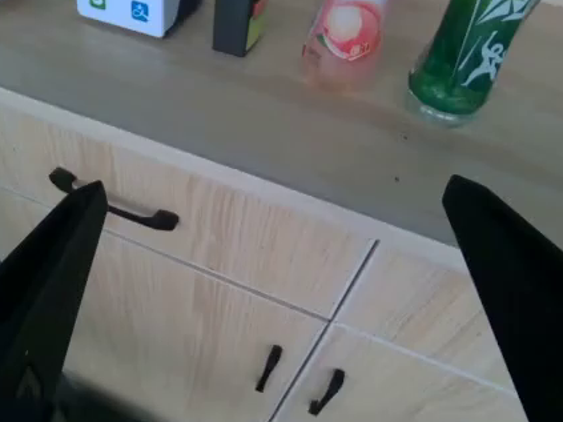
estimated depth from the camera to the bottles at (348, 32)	0.356 m
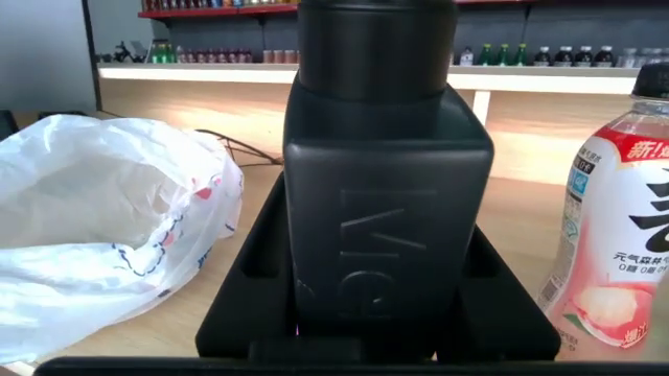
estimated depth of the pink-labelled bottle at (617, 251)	0.204 m
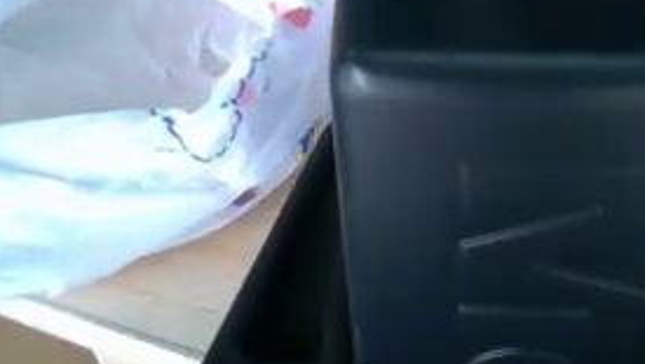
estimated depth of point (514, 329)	0.067 m
